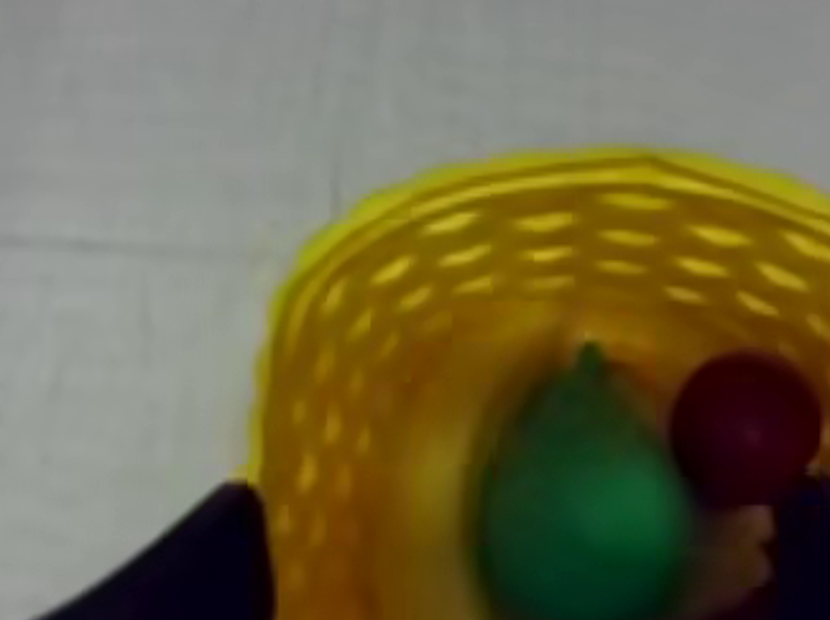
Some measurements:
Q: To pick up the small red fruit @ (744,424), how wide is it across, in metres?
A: 0.046 metres.
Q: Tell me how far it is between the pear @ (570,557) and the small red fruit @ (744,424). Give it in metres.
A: 0.065 metres.
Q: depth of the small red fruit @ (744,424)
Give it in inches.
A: 11.3 inches.
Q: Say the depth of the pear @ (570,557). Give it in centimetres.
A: 26.9 centimetres.
